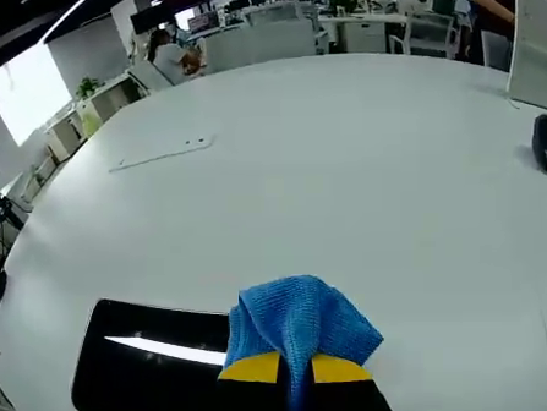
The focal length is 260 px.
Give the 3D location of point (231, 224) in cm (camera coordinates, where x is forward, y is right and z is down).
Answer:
(31.0, -5.1, 2.3)

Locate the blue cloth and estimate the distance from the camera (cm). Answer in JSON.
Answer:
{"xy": [301, 321], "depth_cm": 9.3}

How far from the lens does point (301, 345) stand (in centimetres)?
8.7

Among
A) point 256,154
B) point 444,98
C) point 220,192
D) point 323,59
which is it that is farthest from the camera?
point 323,59

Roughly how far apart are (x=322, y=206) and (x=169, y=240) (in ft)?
0.65

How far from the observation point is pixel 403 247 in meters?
0.24

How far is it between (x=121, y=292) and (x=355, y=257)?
28.2cm

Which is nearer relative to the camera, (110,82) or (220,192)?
(220,192)

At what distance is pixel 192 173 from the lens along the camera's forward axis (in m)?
0.42

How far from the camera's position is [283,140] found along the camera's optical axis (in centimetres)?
42.6

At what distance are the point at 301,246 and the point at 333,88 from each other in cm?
45.9

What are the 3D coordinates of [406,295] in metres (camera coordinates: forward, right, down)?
(0.201, 0.122, 0.079)

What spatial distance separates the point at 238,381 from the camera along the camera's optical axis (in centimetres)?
7.4

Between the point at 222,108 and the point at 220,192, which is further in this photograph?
the point at 222,108

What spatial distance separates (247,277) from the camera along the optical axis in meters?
0.25

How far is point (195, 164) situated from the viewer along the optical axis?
434mm

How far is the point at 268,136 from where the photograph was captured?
0.45 m

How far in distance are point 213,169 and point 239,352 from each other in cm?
34.2
